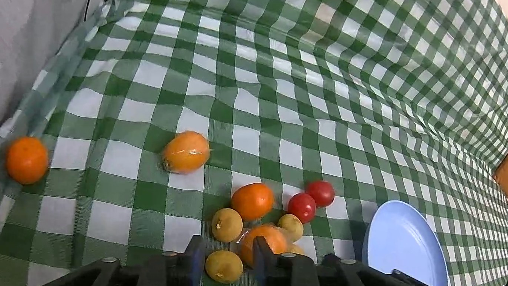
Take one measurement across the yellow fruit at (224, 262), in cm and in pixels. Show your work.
Actual size ≈ 2.8 cm
Edge pixels: (224, 249), (224, 284)
Apparent size = 284 - 249 = 35 px
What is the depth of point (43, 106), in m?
0.21
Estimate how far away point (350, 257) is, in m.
0.28
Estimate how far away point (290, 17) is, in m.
0.42
